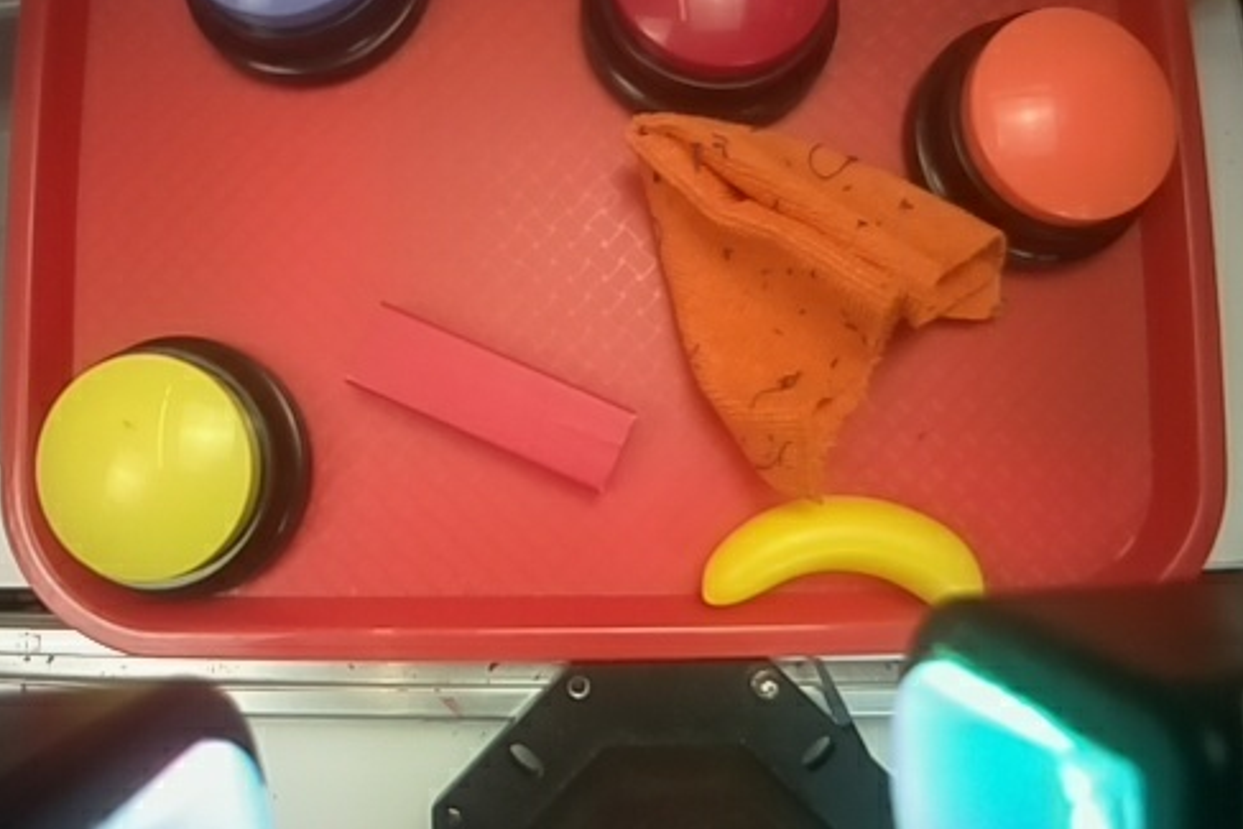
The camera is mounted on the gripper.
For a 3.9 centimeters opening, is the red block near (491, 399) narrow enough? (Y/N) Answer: Y
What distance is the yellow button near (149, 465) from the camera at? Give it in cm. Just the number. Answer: 24.7
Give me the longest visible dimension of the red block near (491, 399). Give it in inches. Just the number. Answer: 3.6
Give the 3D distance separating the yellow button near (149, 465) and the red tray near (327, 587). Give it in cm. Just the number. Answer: 6.9
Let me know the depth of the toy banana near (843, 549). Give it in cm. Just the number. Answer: 26.4
